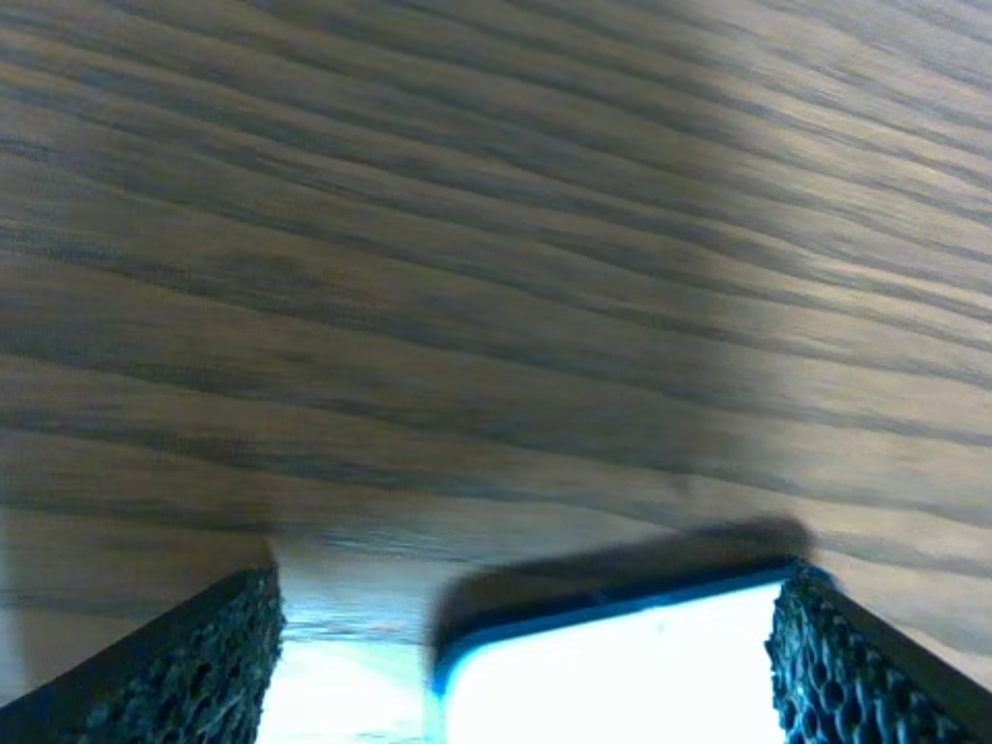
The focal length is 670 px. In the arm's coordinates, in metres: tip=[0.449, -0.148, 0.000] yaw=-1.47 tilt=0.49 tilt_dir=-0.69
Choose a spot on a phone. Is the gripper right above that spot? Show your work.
Phone: pixel (637, 664)
Spot straight below the gripper: (494, 580)
Error right in the picture ≈ 0.022 m
Error up in the picture ≈ -0.015 m
Picture right, in the arm's axes = (cos(yaw), sin(yaw)) = (cos(-1.47), sin(-1.47)) = (0.101, -0.995)
Picture up, in the arm's axes = (-sin(yaw), cos(yaw)) = (0.995, 0.101)
Move = error right * picture right + error up * picture up = 0.022 * (0.101, -0.995) + (-0.015) * (0.995, 0.101) = (-0.013, -0.023) m
Target = tip + move = (0.449, -0.148) + (-0.013, -0.023) = (0.436, -0.171) m
Distance to move = sqrt((-0.013)^2 + (-0.023)^2) = 0.026 m
Lined up (within 0.02 m)? 0.026 >= 0.02, so no
